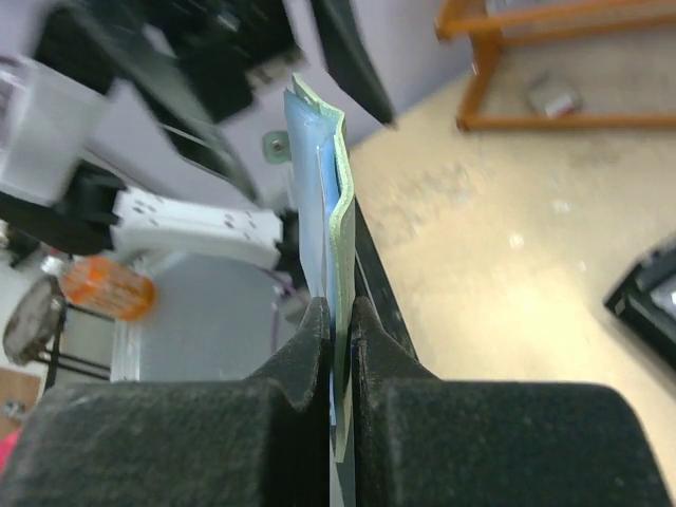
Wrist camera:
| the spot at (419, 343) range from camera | 55 cm. |
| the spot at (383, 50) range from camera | 69 cm. |
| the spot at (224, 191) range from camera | 83 cm. |
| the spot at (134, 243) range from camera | 49 cm. |
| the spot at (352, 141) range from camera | 80 cm. |
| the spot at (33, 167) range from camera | 38 cm. |
